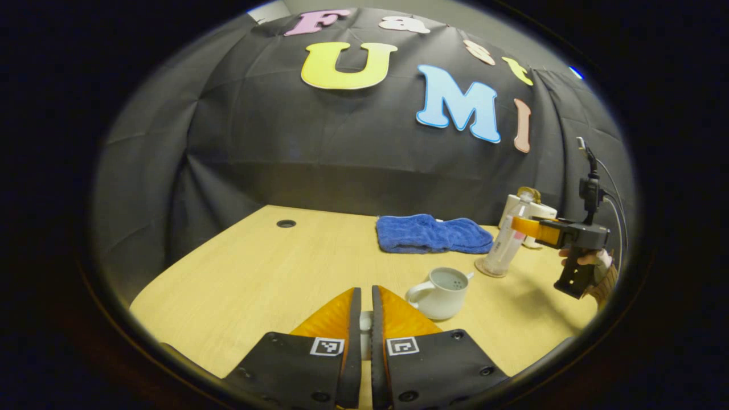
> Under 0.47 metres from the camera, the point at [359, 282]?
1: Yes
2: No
1
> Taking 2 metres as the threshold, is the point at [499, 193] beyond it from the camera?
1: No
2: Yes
1
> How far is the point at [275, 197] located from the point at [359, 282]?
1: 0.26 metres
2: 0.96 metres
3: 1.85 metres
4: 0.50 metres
4
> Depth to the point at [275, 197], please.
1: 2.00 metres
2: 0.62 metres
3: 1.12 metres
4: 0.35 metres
2
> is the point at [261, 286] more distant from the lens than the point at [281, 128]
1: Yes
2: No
2
